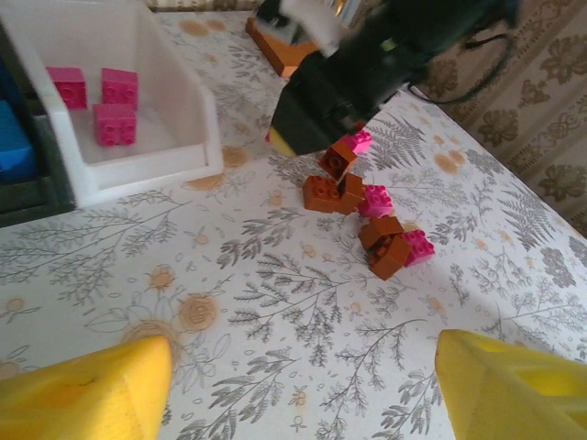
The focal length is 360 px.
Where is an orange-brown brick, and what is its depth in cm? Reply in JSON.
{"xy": [321, 192], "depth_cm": 36.0}
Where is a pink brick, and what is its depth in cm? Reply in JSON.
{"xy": [115, 119], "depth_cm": 30.3}
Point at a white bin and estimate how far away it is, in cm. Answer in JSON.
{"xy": [90, 36], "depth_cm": 33.0}
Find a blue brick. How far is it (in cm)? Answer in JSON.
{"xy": [16, 155], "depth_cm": 22.8}
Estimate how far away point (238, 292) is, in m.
0.29
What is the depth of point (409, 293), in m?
0.36
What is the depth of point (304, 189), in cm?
37.8
